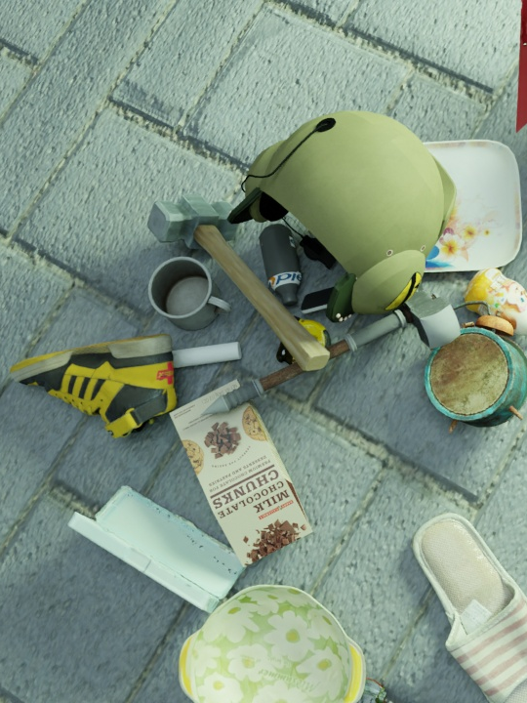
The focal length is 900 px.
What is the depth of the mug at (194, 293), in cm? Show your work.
Opposite edges: (164, 261), (204, 328)
True span across the line of sight ≈ 10.3 cm
Span in pixels = sqrt((204 - 164)^2 + (328 - 261)^2) = 78 px
Depth = focal length * true span / span in pixels = 900 * 10.3 / 78 = 118.8 cm
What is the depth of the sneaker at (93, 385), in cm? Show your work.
Opposite edges: (12, 378), (172, 345)
True span across the line of sight ≈ 21.1 cm
Span in pixels = sqrt((172 - 12)^2 + (378 - 345)^2) = 163 px
Depth = focal length * true span / span in pixels = 900 * 21.1 / 163 = 116.5 cm
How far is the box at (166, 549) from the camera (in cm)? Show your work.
Opposite edges: (75, 513), (219, 603)
True span across the line of sight ≈ 20.7 cm
Span in pixels = sqrt((219 - 75)^2 + (603 - 513)^2) = 170 px
Depth = focal length * true span / span in pixels = 900 * 20.7 / 170 = 109.6 cm
